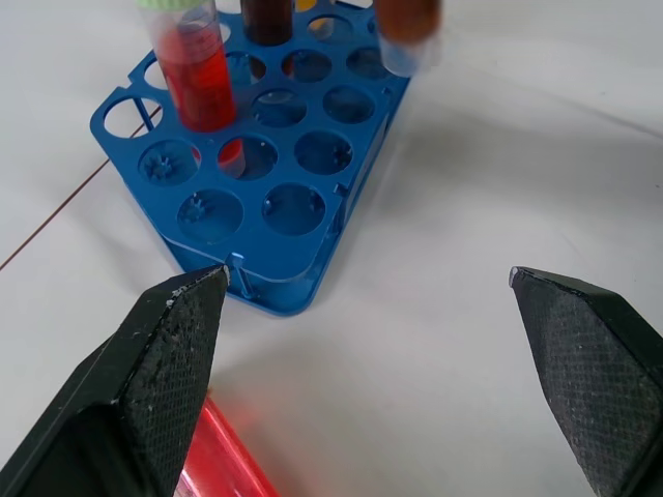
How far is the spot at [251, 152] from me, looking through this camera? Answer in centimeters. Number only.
21.4
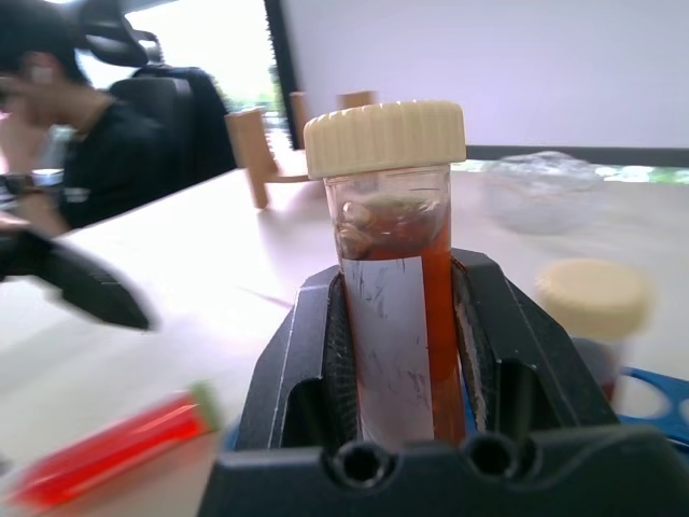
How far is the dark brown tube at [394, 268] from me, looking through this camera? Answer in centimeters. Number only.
8.3
